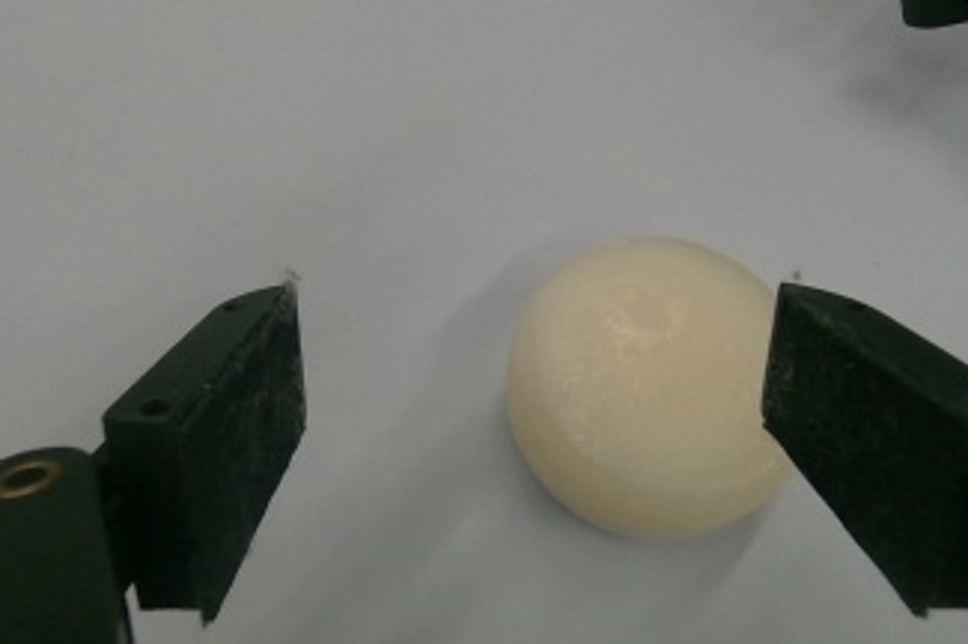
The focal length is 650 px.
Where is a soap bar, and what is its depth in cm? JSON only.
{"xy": [647, 383], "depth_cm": 13.6}
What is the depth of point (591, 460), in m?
0.132
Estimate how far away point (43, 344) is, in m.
0.174
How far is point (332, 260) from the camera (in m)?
0.190
